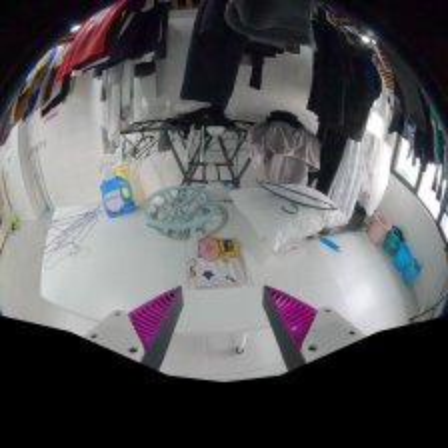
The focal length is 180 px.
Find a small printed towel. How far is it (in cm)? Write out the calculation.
Location: (213, 263)
Edges: (191, 261), (241, 261)
Span in pixels = 241 - 191 = 50 px
Physical span ~ 16.5 cm
Depth = focal length * physical span / span in pixels = 180 * 16.5 / 50 = 59.4 cm
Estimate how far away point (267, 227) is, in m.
0.591
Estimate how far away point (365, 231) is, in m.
2.178
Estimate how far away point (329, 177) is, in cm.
129.2
